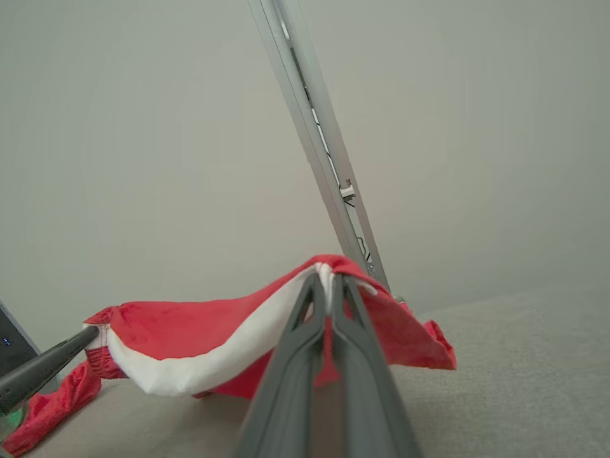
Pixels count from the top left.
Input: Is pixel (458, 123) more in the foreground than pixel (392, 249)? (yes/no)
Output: yes
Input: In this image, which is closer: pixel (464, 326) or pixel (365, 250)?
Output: pixel (464, 326)
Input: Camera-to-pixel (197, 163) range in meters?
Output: approx. 0.615 meters
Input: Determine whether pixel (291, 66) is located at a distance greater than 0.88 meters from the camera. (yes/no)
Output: no
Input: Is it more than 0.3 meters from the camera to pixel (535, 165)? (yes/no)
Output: yes
